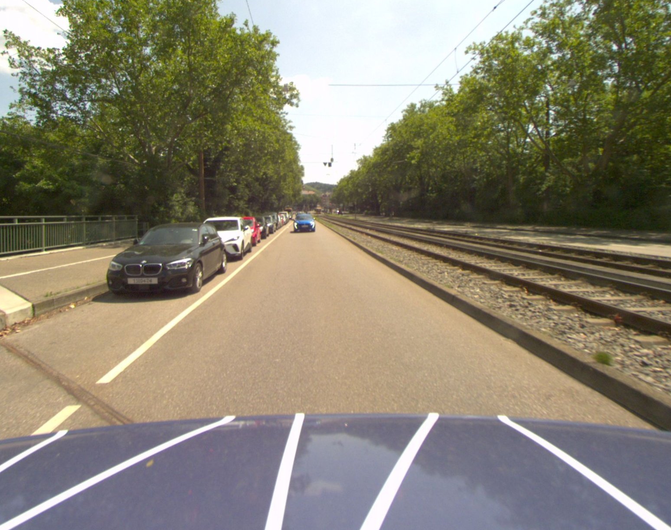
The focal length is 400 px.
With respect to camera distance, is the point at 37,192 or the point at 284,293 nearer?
the point at 284,293

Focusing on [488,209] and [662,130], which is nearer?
[662,130]

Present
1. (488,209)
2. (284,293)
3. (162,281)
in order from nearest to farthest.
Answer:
(162,281)
(284,293)
(488,209)

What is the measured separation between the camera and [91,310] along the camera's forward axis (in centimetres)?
707

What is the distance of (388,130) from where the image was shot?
68.5 metres

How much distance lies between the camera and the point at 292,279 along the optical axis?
401 inches

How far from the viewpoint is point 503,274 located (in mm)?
9670

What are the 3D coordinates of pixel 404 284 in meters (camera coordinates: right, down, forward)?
(1.51, 0.41, 9.22)

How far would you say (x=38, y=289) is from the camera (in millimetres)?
7603

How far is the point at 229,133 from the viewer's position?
981 inches

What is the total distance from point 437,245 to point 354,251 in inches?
130

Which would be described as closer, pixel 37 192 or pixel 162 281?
pixel 162 281

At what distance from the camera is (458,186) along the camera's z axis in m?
54.6

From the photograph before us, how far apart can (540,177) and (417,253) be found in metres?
30.9

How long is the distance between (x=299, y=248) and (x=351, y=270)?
765cm

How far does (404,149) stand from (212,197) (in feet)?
113

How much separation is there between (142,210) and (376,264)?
632 inches

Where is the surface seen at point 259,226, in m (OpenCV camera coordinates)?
(-4.01, -1.99, 19.83)

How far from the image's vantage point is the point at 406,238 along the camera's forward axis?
20.8 m

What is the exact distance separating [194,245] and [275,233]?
871 inches

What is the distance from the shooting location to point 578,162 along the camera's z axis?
36927 mm

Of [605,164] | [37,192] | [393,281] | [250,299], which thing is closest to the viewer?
[250,299]

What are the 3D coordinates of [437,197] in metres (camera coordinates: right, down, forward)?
(15.47, -10.74, 62.42)
